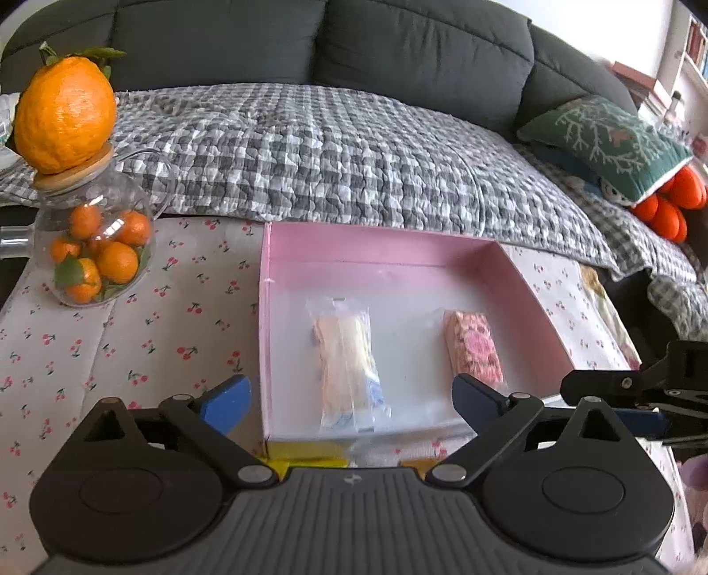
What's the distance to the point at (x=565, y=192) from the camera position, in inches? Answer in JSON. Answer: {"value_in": 23.8}
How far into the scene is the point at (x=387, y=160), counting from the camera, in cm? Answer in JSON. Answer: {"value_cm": 37.0}
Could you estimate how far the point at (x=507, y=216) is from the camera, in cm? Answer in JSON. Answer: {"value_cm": 39.2}
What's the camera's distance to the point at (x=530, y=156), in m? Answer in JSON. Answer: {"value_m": 0.717}
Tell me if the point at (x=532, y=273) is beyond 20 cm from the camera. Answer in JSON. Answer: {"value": true}
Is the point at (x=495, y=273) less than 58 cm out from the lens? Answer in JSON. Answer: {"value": true}
